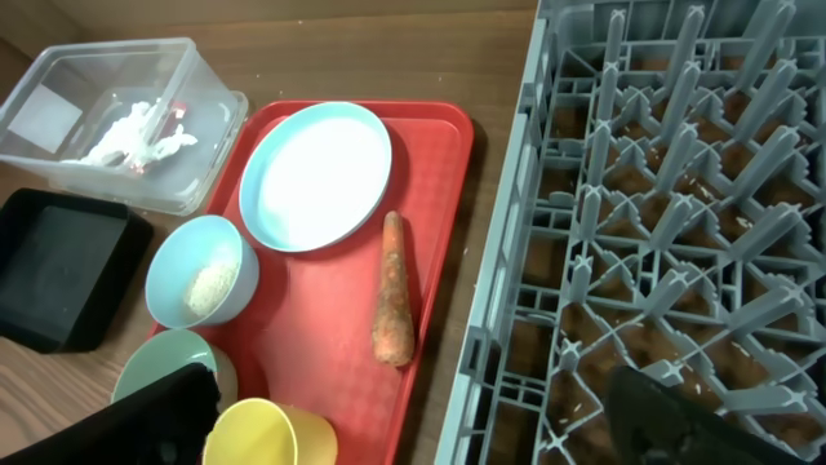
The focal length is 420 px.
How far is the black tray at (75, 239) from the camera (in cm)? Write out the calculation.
Physical span ≈ 20.4 cm
Edges: (55, 351), (80, 197)
Span in the image = √((80 − 55)² + (351 − 197)²) = 156 px
Depth = focal length × physical span ÷ span in the image = 420 × 20.4 ÷ 156 = 54.9 cm
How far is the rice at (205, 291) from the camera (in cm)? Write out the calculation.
Physical span ≈ 6.4 cm
Edges: (190, 310), (229, 262)
Span in the image = √((229 − 190)² + (310 − 262)²) = 62 px
Depth = focal length × physical span ÷ span in the image = 420 × 6.4 ÷ 62 = 43.4 cm
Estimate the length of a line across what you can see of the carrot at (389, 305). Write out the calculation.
Physical span ≈ 11.9 cm
Edges: (382, 237), (396, 366)
Span in the image = √((396 − 382)² + (366 − 237)²) = 130 px
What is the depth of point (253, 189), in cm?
48.4
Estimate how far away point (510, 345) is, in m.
0.337
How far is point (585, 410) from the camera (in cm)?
30.2
